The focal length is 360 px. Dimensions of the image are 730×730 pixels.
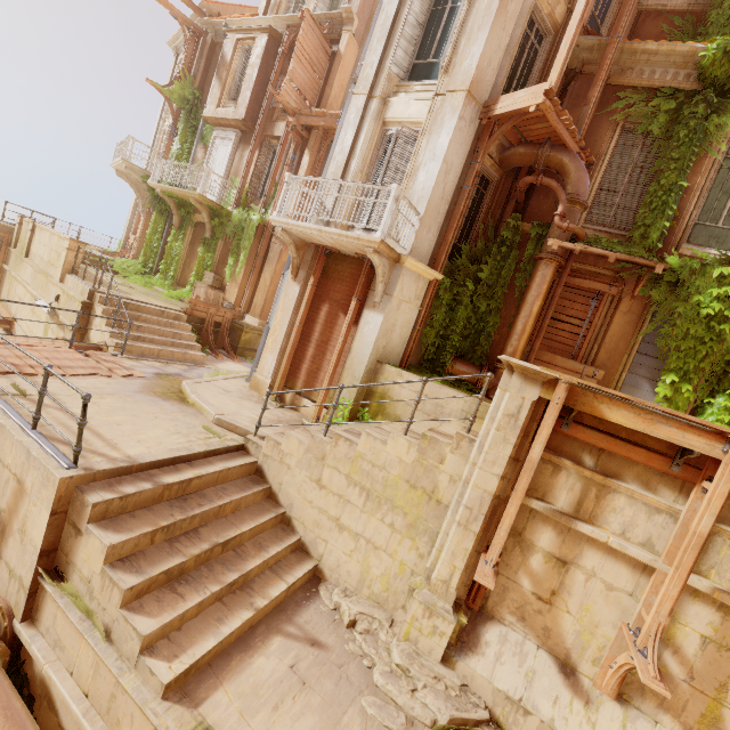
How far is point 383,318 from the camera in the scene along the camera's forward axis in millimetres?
8484

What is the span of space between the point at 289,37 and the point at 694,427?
20154 millimetres

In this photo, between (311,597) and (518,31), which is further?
(518,31)

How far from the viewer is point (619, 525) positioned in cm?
464

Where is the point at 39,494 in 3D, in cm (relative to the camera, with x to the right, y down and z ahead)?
(-407, 162, 457)

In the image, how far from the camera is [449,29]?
902cm

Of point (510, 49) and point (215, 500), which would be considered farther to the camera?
point (510, 49)

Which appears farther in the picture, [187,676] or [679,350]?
[679,350]

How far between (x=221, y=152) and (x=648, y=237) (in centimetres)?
1752

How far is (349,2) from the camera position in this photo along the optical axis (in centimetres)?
1465

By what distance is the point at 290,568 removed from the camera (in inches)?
234

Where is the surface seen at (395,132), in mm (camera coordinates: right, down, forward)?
(760, -5838, 9180)

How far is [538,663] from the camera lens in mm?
4848

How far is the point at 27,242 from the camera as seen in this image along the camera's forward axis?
49.9ft

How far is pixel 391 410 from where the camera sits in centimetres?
846

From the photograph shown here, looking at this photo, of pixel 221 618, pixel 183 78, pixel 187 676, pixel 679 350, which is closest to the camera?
pixel 187 676

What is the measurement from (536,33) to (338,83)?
8.10 metres

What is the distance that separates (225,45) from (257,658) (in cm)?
2288

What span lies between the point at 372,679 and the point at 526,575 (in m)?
2.48

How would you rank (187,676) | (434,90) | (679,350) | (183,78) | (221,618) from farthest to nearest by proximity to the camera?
(183,78) > (434,90) > (679,350) > (221,618) > (187,676)

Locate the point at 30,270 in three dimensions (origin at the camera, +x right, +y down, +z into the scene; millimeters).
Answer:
(-13263, -3728, 14461)

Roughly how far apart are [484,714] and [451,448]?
3302 millimetres

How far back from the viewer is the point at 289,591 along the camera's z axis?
5.65 metres
